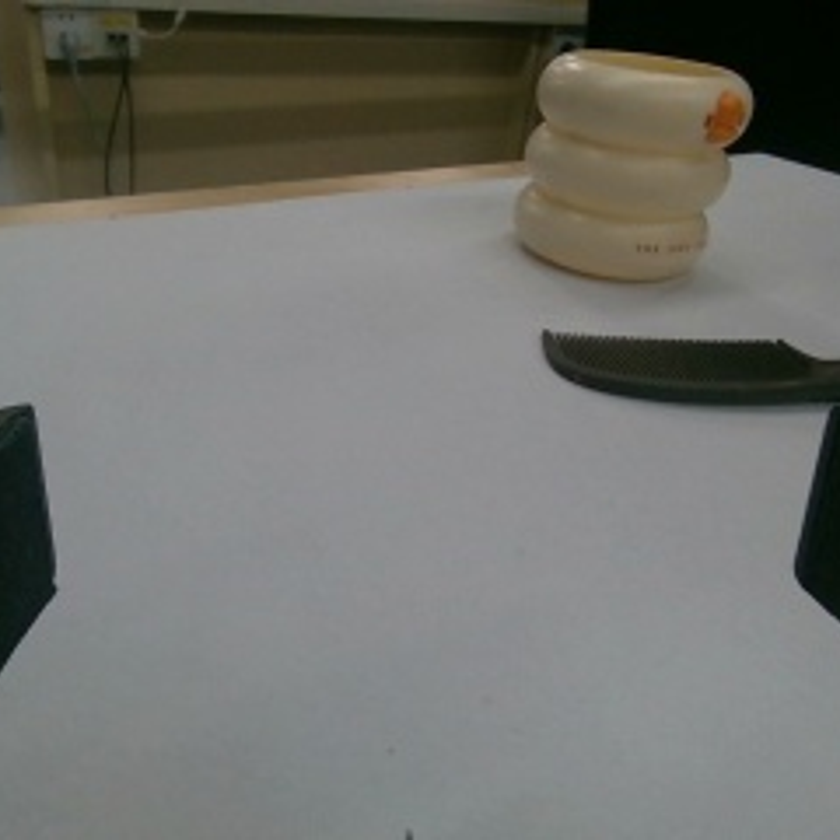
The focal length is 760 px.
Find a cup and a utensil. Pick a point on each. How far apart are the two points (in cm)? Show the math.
Cup: pixel (645, 113), depth ≈ 34.6 cm
Utensil: pixel (656, 369), depth ≈ 29.9 cm
Difference in the image plane ≈ 12.1 cm
Depth difference = 34.6 - 29.9 = 4.7 cm
Straight-line distance = √(difference in the image plane² + depth difference²) = √(12.1² + 4.7²) = 13.0 cm
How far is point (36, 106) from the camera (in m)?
1.446
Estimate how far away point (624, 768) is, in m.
0.158
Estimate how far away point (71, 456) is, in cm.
23.4
